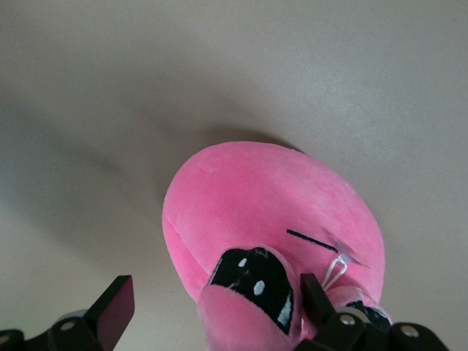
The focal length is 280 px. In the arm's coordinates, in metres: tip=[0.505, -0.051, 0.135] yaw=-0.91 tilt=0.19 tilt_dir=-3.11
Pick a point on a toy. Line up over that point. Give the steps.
Toy: at (259, 216)
Going straight down, the gripper lands at: (217, 279)
Gap right in the image ≈ 0.023 m
Gap up in the image ≈ 0.014 m
Image right, in the arm's axes = (cos(yaw), sin(yaw)) = (cos(-0.91), sin(-0.91)) = (0.614, -0.790)
Image up, in the arm's axes = (-sin(yaw), cos(yaw)) = (0.790, 0.614)
Move = gap right × image right + gap up × image up = 0.023 × (0.614, -0.790) + 0.014 × (0.790, 0.614) = (0.025, -0.010) m
Target = tip + move = (0.505, -0.051) + (0.025, -0.010) = (0.530, -0.061) m
Length of the move = √(0.025² + (-0.010)²) = 0.027 m
Lined up before moving (within 0.02 m)? 0.027 ≥ 0.02, so no
